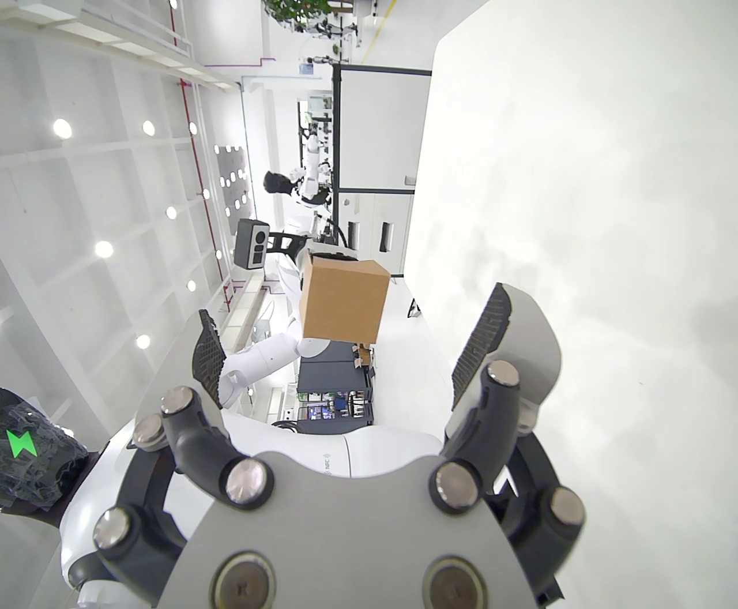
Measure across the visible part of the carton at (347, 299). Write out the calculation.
True span ≈ 8.7 cm
Edges: (301, 294), (384, 304)
Apparent span = sqrt((384 - 301)^2 + (304 - 294)^2) = 84 px
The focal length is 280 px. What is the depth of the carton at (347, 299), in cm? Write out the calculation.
Depth = focal length * true span / apparent span = 280 * 8.7 / 84 = 29.0 cm
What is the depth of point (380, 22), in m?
3.38
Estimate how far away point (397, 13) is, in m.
2.84
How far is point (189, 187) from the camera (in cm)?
597.2
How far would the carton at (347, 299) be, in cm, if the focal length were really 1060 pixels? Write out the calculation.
Depth = focal length * true span / apparent span = 1060 * 8.7 / 84 = 109.8 cm
